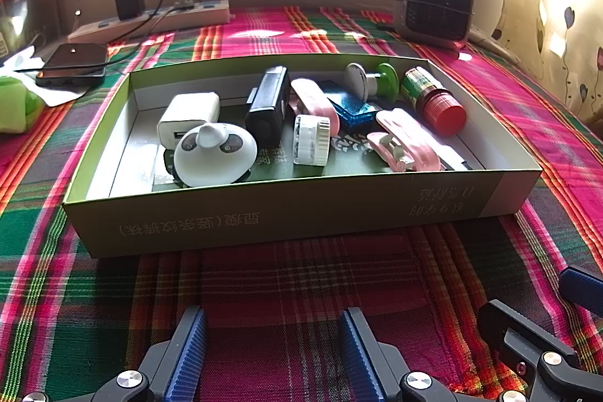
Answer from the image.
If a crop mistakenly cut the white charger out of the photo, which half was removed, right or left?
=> left
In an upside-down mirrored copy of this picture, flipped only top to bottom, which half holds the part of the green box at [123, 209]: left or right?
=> left
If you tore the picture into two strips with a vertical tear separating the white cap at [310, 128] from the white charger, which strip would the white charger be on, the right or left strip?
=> left
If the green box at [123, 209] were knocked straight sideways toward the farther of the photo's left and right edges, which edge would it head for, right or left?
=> right
